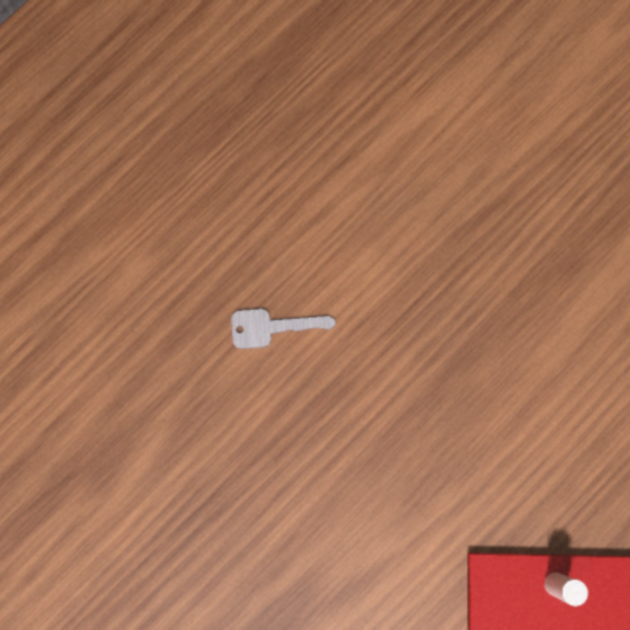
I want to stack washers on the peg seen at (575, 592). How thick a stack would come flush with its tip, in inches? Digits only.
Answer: 1.5
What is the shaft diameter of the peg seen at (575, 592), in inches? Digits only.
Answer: 0.4
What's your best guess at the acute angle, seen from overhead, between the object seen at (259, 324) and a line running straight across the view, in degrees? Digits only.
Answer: 4
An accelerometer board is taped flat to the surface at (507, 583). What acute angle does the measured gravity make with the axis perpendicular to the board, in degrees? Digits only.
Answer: 0
